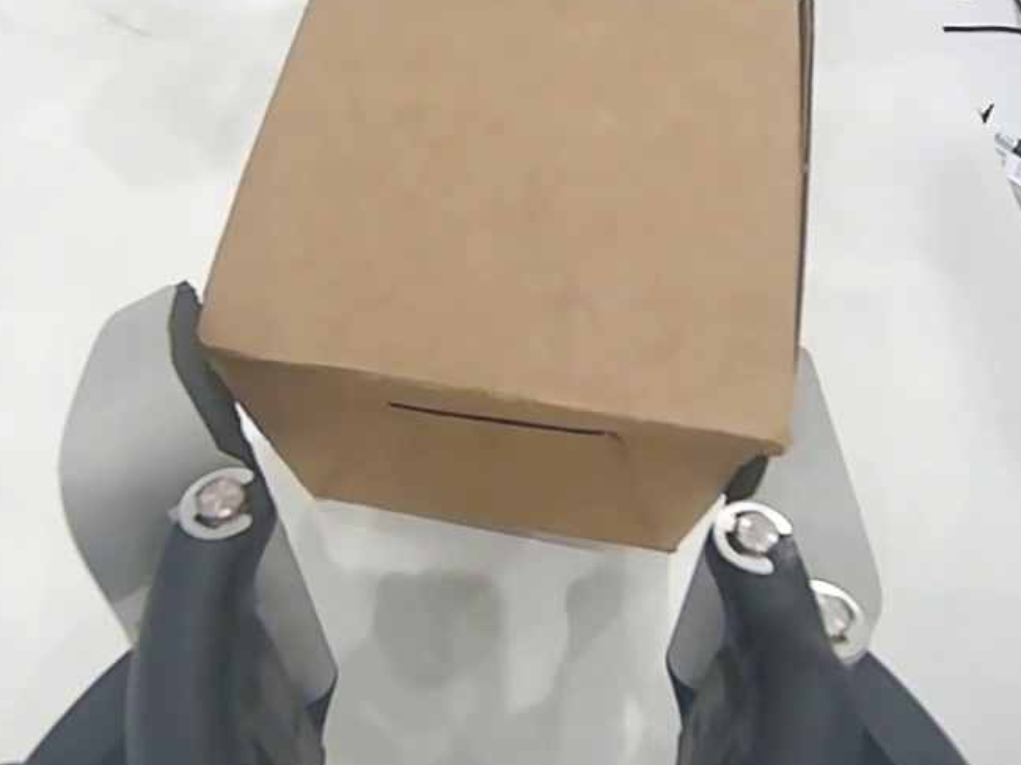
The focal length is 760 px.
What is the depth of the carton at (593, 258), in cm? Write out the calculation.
True size ≈ 8.2 cm
Opposite edges: (227, 222), (801, 279)
Size in the image = √((801 - 227)² + (279 - 222)²) = 577 px
Distance from the camera = focal length · true size / size in the image = 760 · 8.2 / 577 = 10.8 cm
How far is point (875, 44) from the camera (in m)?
0.29
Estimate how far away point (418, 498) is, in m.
0.16
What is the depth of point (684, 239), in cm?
10.5
